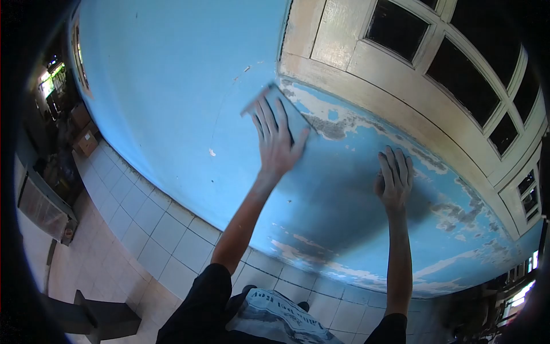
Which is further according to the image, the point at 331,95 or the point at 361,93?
the point at 331,95

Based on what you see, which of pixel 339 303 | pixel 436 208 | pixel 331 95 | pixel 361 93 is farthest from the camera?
pixel 339 303

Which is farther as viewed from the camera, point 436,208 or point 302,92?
point 436,208

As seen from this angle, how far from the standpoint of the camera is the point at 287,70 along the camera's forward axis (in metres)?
0.26

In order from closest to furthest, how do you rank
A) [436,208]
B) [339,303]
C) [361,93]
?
1. [361,93]
2. [436,208]
3. [339,303]

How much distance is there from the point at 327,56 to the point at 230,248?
0.40 meters

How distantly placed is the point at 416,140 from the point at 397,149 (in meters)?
0.04

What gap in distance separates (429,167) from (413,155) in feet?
0.16

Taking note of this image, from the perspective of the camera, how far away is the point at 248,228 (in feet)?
1.18

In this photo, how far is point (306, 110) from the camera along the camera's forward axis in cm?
31.0

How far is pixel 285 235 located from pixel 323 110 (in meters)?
0.69

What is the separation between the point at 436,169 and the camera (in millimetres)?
264

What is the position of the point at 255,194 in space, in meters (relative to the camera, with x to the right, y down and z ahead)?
(-0.060, 0.038, 0.361)

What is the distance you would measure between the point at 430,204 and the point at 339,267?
0.82 metres

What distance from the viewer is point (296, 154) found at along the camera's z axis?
365 mm

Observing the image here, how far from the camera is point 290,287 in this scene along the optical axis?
1.25 metres

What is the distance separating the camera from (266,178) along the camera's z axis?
365 mm

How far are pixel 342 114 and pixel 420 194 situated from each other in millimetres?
276

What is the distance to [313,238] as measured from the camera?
0.75 m

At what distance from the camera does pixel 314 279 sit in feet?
4.38

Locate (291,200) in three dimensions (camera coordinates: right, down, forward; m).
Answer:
(0.023, 0.080, 0.574)

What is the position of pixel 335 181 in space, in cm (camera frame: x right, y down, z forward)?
(12.4, 1.2, 42.2)

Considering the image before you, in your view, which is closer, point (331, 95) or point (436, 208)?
point (331, 95)
